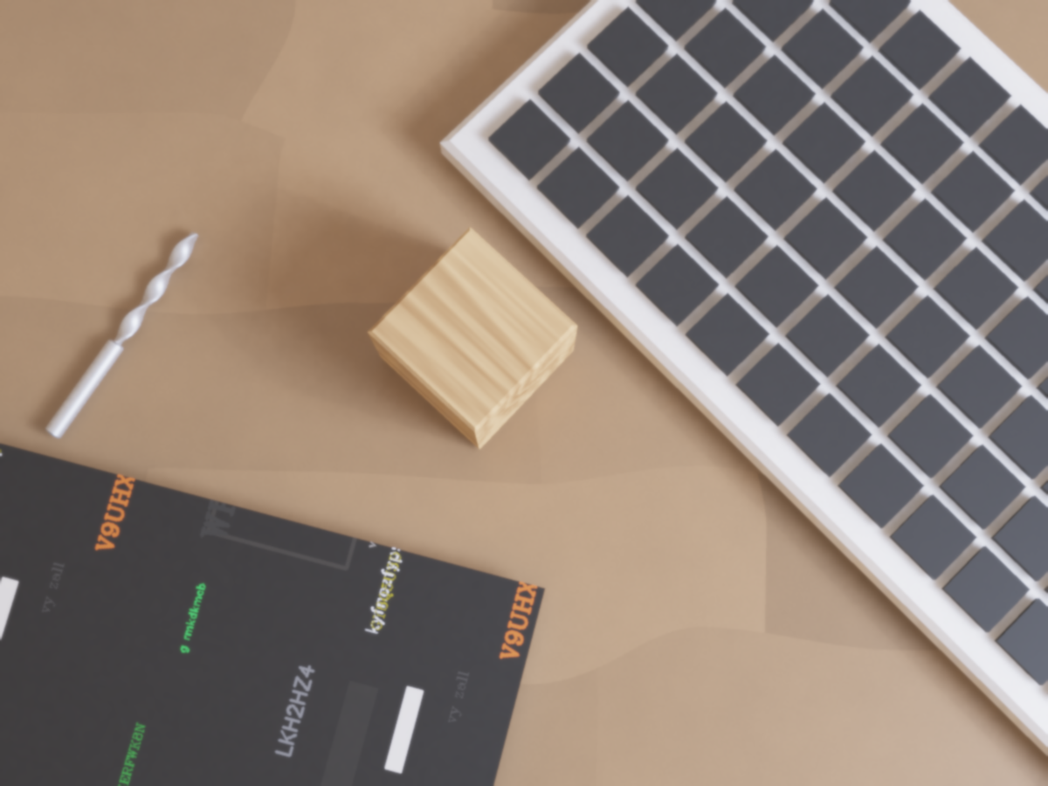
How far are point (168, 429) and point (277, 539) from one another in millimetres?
46

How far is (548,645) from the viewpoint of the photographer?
432mm

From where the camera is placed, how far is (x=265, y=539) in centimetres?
42.6

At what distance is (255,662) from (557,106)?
0.560 feet

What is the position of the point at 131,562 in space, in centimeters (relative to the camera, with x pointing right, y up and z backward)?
(-10.5, -4.5, -42.5)

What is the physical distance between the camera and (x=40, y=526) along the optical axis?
0.427m

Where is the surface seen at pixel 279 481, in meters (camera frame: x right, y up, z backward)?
(-0.067, -0.024, -0.438)

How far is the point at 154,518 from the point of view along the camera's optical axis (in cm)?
42.7

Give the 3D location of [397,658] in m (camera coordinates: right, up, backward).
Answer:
(-0.033, -0.070, -0.421)

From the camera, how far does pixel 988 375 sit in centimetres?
42.5

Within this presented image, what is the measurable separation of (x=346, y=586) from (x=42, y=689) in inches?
3.31

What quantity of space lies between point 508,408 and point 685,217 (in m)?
0.071

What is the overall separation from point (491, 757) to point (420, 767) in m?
0.019

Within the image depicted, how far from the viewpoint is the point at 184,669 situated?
421 millimetres

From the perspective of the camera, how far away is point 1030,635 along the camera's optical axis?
0.415 m

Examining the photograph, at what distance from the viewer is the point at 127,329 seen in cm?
44.1

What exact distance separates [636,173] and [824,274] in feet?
0.191

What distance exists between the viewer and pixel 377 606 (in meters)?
0.423
